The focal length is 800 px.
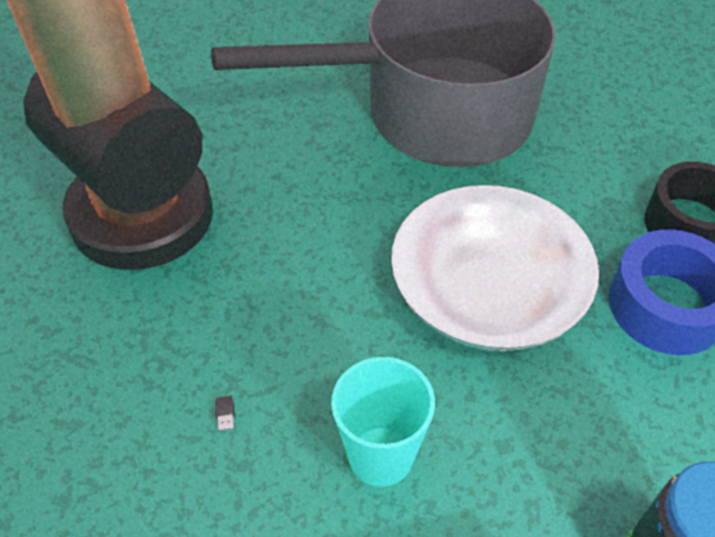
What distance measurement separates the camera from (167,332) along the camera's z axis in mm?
743

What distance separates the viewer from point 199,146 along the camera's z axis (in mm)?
739

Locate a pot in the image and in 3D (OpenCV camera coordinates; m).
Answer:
[440, 46], at (0.102, -0.274, 0.979)

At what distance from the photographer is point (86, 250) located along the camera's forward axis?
78.0 cm

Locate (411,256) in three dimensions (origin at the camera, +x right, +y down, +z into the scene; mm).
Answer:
(53, -11, 766)

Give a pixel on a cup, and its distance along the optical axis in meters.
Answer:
[382,417], 0.664 meters

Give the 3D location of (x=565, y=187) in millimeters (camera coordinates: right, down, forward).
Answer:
(227, -88, 856)

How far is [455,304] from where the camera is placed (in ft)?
2.477

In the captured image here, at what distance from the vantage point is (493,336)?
72.7 cm

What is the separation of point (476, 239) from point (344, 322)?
163 mm

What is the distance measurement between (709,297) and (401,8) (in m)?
0.468

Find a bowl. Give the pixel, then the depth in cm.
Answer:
(495, 268), 78.2 cm

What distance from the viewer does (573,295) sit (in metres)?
0.736

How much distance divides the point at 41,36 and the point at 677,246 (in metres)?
0.578

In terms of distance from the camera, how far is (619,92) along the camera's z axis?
0.956 meters

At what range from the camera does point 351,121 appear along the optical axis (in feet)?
3.029
